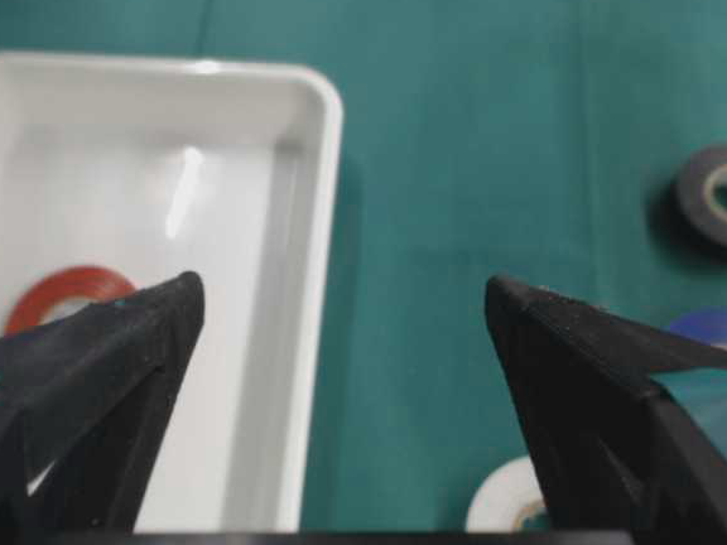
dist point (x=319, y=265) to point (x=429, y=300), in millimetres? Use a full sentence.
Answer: A straight line from point (x=319, y=265) to point (x=429, y=300) would be 69 mm long.
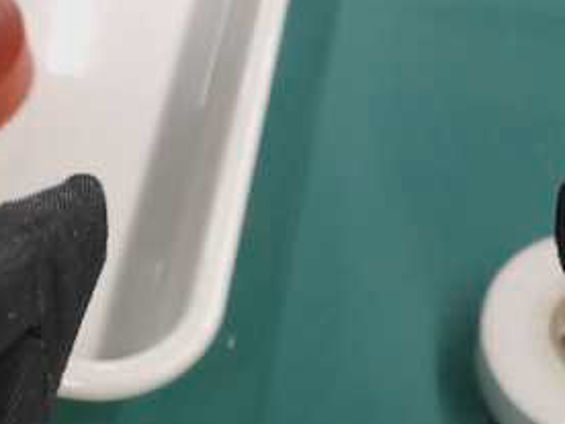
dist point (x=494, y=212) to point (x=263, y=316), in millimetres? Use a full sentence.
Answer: A straight line from point (x=494, y=212) to point (x=263, y=316) would be 86 mm long.
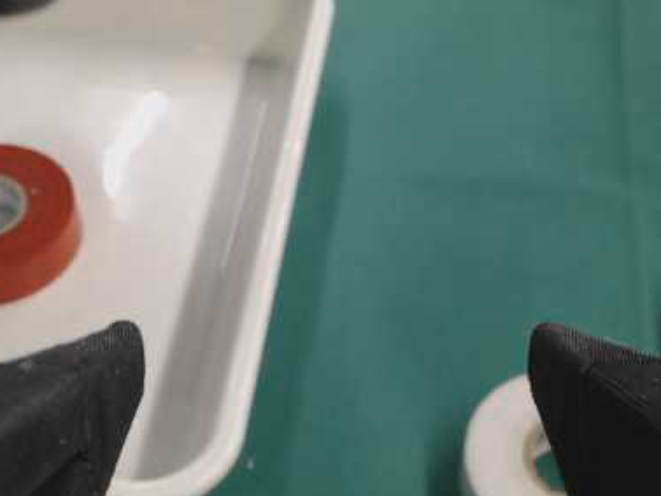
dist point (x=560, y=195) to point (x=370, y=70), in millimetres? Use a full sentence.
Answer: A straight line from point (x=560, y=195) to point (x=370, y=70) would be 113 mm long.
